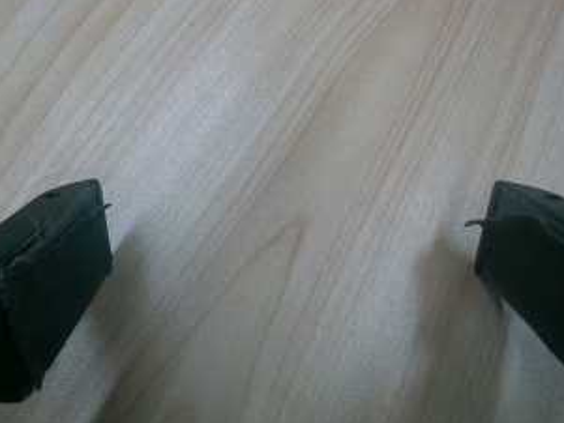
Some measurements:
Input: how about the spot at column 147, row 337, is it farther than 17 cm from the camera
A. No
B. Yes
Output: A
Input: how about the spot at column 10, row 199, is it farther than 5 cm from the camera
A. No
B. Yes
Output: B
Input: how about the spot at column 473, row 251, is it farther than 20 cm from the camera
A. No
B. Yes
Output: A
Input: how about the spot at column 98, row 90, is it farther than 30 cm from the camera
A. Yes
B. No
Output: B
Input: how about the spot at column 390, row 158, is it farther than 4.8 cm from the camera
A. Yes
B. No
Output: A
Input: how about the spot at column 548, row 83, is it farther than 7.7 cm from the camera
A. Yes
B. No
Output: A
